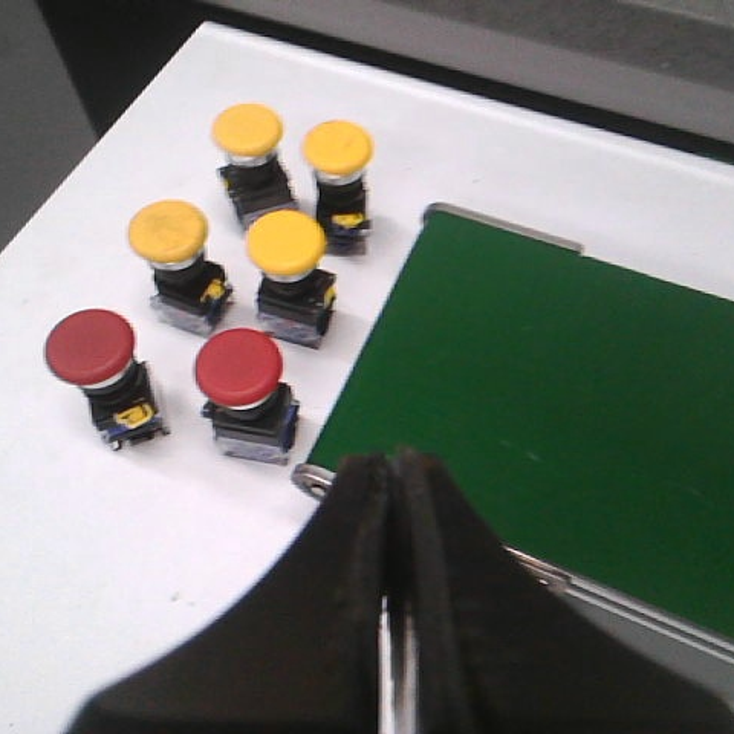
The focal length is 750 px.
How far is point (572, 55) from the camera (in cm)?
47.6
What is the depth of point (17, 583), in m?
0.34
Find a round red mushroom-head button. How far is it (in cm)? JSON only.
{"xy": [239, 366], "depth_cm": 31.9}
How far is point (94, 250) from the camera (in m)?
0.45
